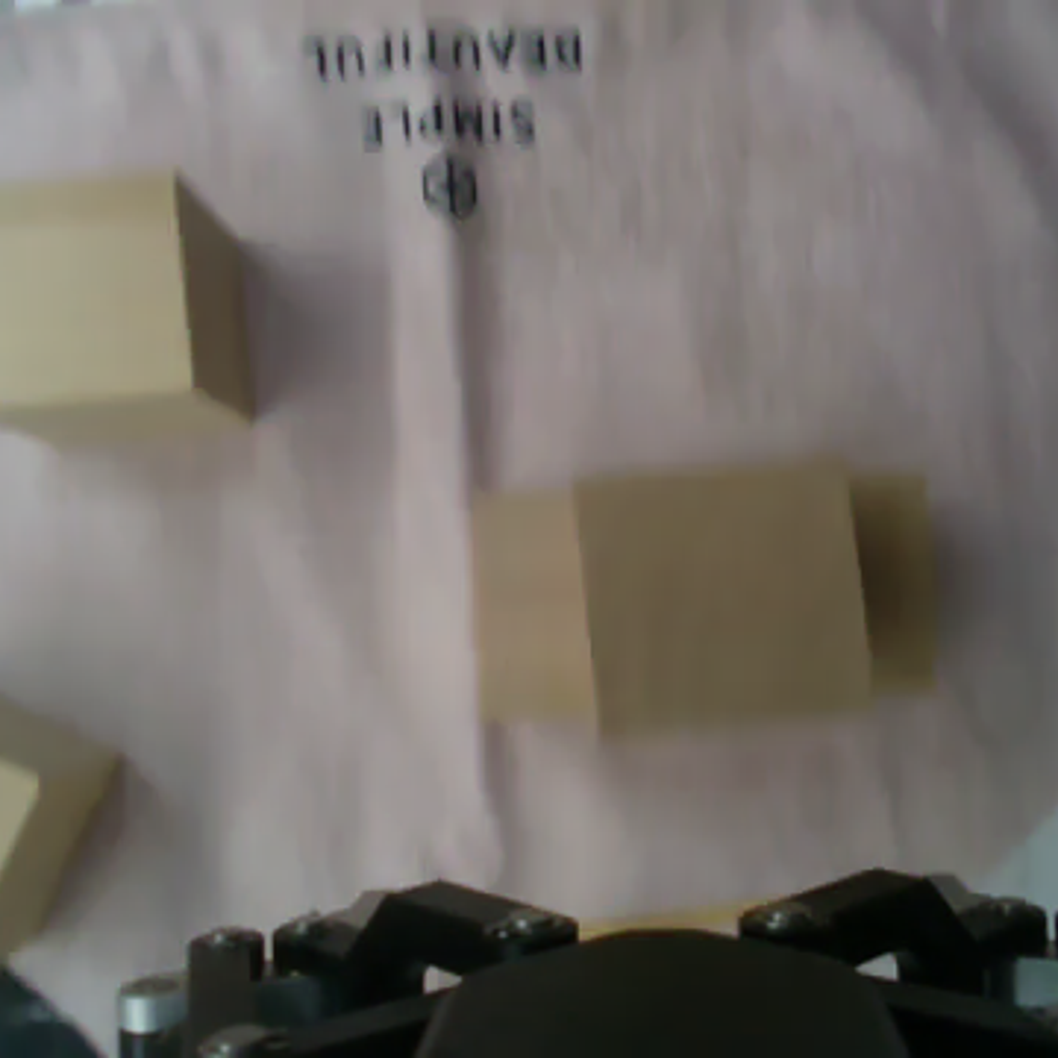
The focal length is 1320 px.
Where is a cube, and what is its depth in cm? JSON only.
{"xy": [677, 615], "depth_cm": 27.8}
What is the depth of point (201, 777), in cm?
38.4
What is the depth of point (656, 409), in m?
0.40
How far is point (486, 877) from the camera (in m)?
0.39
